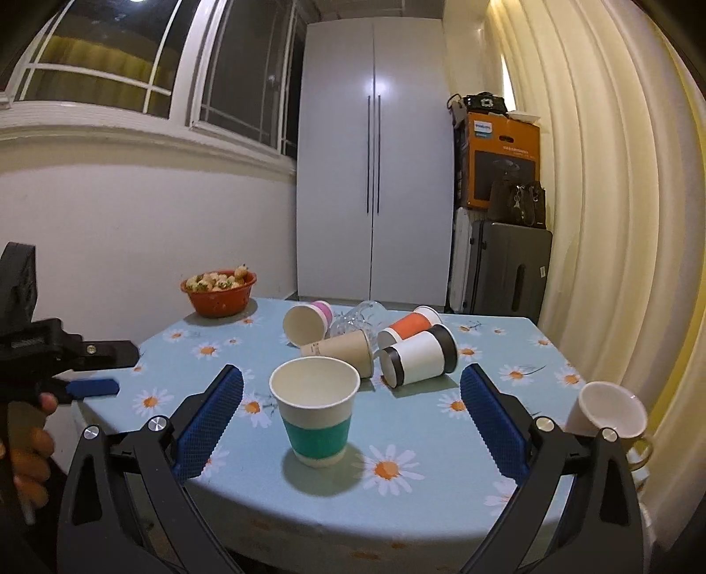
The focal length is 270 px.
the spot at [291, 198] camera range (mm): 1693
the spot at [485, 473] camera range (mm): 195
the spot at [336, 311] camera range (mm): 611
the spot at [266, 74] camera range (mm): 1146
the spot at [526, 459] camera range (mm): 55
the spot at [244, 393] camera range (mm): 319
